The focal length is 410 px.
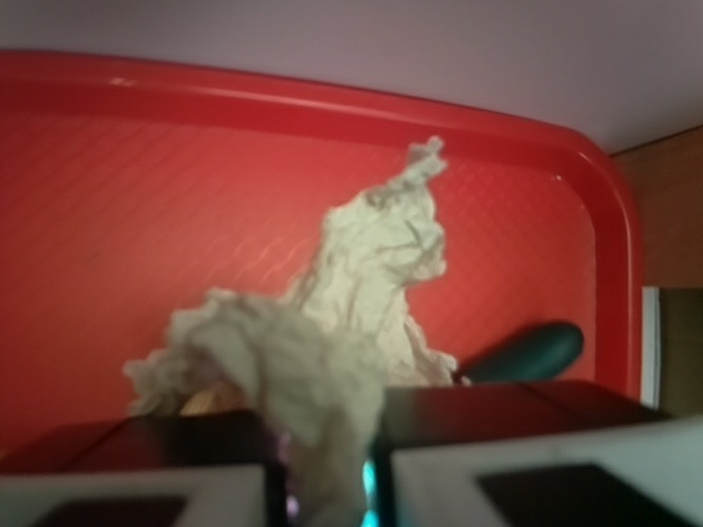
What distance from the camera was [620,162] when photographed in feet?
0.778

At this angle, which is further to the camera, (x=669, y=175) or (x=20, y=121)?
(x=669, y=175)

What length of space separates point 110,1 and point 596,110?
21.2 centimetres

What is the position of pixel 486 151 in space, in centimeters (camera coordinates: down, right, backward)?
(-5.7, 6.9, -21.2)

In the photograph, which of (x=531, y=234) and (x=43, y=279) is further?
(x=531, y=234)

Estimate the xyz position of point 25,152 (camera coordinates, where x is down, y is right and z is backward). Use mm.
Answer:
(-45, -129, -150)

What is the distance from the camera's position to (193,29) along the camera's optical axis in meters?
0.147

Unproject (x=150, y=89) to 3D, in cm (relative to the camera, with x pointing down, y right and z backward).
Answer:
(-7.1, -8.1, -16.0)

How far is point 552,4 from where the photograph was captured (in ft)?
0.434

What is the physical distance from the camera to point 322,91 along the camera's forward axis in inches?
7.20

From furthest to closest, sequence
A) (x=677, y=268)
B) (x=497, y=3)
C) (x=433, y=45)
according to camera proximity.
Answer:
(x=677, y=268) > (x=433, y=45) > (x=497, y=3)

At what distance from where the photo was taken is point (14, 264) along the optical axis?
147 millimetres

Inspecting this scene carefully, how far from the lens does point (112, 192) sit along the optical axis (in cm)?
16.0

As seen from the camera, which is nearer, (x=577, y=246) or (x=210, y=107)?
(x=210, y=107)

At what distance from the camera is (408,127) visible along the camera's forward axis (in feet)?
0.641

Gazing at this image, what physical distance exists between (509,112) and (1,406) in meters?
0.261

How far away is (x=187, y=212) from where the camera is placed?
16.9cm

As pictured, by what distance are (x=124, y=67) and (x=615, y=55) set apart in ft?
0.634

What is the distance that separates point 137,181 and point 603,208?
237 millimetres

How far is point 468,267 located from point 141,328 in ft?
0.504

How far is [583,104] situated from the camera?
0.193 metres

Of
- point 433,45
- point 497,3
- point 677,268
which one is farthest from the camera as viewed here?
point 677,268

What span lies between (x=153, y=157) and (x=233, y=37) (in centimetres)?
5.8
